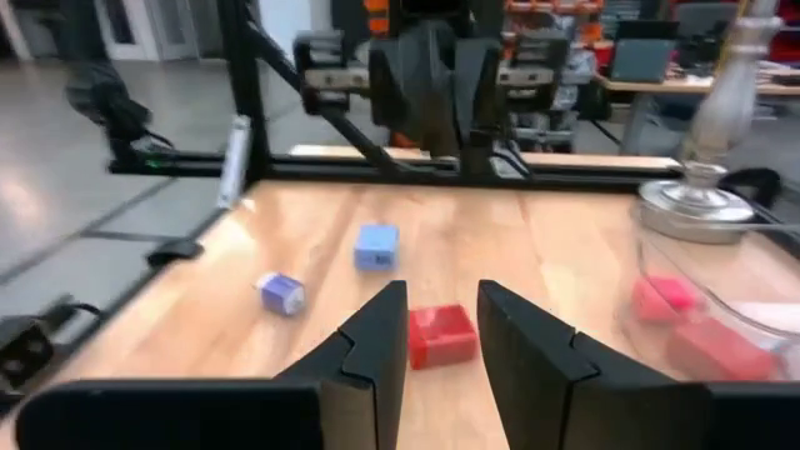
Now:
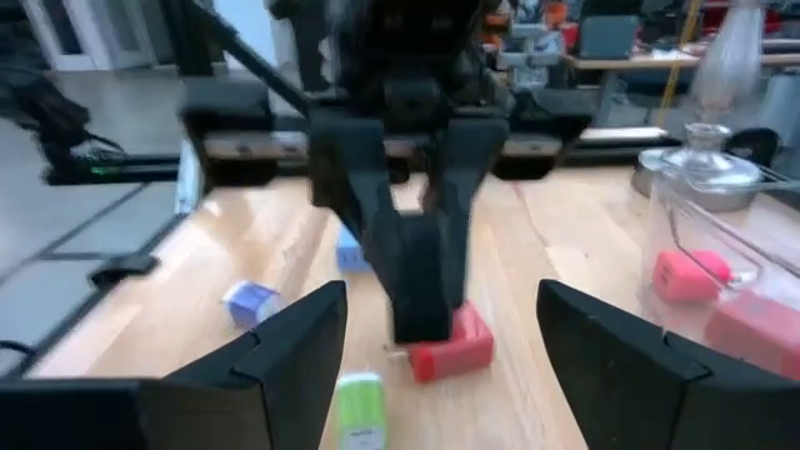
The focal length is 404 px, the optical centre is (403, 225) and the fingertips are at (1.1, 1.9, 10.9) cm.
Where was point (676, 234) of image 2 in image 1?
[643, 262]
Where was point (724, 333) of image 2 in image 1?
[679, 351]
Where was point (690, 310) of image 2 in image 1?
[656, 331]
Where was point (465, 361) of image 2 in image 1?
[451, 354]
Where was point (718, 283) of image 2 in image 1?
[671, 308]
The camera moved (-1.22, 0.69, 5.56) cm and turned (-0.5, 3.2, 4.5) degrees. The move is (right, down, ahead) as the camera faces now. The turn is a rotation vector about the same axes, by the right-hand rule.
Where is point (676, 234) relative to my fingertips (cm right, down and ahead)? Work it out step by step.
Same point in image 1: (643, 262)
Lens distortion: small
Corrected for the turn = (643, 262) rotated by (0.5, -3.2, -4.5) degrees = (615, 240)
Disparity in x = 615 − 676 = -61 px
Pixels from centre = 615 − 403 = 212 px
Depth = (focal length × move right − pixels from centre × move ahead) ÷ disparity = (404 × (-1.22) − 212 × 5.56) ÷ (-61) = (-492.88 − 1178.72) ÷ (-61) = -1671.6 ÷ (-61) = 27.4 cm
Right of the camera ≈ 18.8 cm
Down from the camera ≈ 0.6 cm
Offset = (right, down, depth) − fingertips = (18.8, 0.6, 27.4) − (1.1, 1.9, 10.9) = (17.7, -1.3, 16.5) cm
Would closing now pinch that exact spot? no
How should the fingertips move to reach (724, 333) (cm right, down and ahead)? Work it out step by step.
Same point in image 1: (679, 351)
Lens distortion: small
Corrected for the turn = (679, 351) rotated by (0.5, -3.2, -4.5) degrees = (655, 322)
Disparity in x = 655 − 724 = -69 px
Pixels from centre = 655 − 403 = 252 px
Depth = (focal length × move right − pixels from centre × move ahead) ÷ disparity = (404 × (-1.22) − 252 × 5.56) ÷ (-69) = (-492.88 − 1401.12) ÷ (-69) = -1894 ÷ (-69) = 27.4 cm
Right of the camera ≈ 22.1 cm
Down from the camera ≈ 7.4 cm
Offset = (right, down, depth) − fingertips = (22.1, 7.4, 27.4) − (1.1, 1.9, 10.9) = (21.0, 5.5, 16.5) cm
Would closing now pinch that exact spot? no
